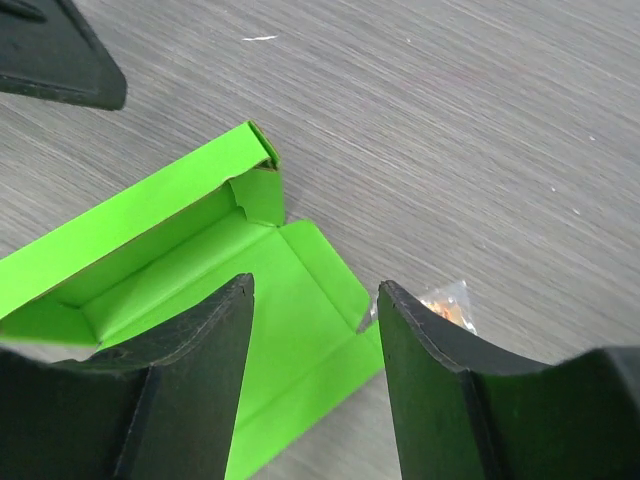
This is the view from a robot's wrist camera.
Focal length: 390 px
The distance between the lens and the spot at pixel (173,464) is 0.077 metres.
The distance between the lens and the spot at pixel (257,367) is 0.215 metres.
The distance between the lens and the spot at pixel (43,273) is 0.143 metres.
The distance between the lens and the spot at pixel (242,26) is 0.287 metres.
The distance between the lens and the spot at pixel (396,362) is 0.113 metres.
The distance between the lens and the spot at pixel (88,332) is 0.208 metres.
